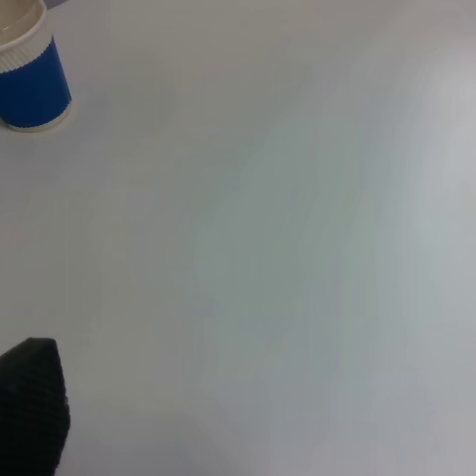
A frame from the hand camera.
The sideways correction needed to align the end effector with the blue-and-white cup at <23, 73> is 20.1 centimeters to the left.
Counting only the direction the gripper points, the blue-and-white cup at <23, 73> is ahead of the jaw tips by 34.7 centimeters.
